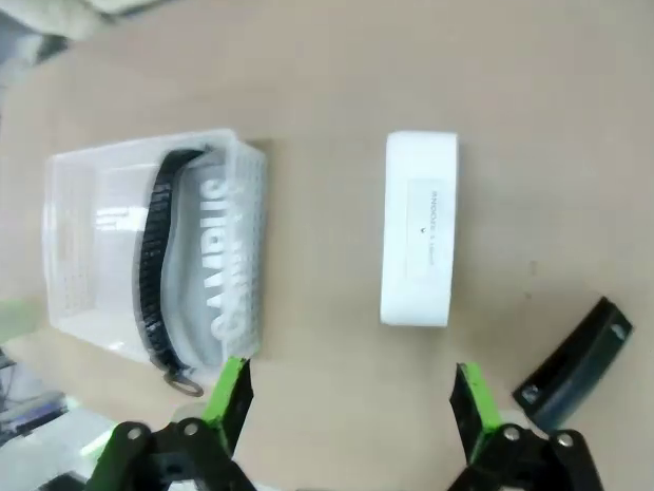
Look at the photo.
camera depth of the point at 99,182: 44.6 cm
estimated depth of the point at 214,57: 37.6 cm
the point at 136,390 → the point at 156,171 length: 32.1 cm
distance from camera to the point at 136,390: 44.5 cm
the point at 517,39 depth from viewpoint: 27.1 cm
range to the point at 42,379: 54.5 cm
